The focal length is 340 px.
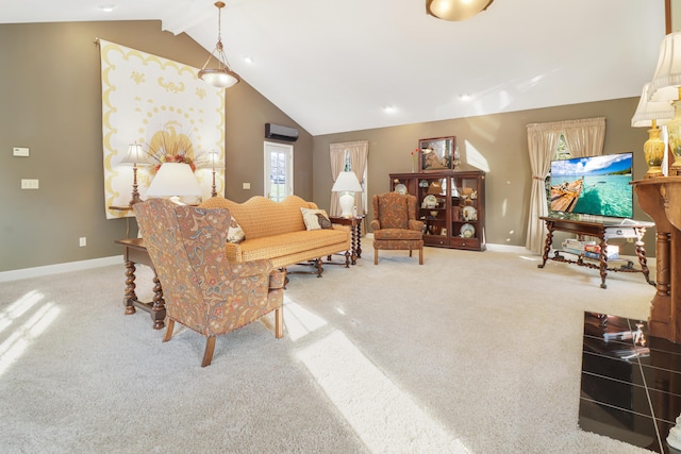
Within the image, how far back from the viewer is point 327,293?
3451mm

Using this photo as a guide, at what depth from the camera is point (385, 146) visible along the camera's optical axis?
729 cm

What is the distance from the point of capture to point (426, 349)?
224cm

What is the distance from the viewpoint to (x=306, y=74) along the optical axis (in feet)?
19.7

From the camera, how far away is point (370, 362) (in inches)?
81.4

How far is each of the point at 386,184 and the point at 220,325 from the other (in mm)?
5759

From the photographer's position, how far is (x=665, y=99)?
223cm

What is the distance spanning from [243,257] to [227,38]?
13.8 ft

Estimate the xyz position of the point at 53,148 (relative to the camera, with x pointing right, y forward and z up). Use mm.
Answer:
(-3698, 4324, 1015)

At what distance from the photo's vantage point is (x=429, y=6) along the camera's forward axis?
2.52m

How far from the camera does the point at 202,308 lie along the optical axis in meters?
1.99

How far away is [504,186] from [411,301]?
386 cm

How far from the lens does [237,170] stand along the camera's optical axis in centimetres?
657

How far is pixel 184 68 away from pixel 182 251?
4882mm

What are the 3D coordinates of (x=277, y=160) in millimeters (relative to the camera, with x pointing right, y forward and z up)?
(-1408, 7457, 1491)

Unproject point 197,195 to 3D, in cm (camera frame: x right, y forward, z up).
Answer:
(-121, 282, 27)

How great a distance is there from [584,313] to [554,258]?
5.82 feet

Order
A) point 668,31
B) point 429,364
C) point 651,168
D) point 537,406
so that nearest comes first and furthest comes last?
point 537,406
point 429,364
point 651,168
point 668,31

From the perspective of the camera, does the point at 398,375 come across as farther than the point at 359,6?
No

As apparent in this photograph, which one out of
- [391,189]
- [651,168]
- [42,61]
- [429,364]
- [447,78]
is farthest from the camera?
[391,189]

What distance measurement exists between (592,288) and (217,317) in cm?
390

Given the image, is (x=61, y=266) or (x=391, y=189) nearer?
(x=61, y=266)
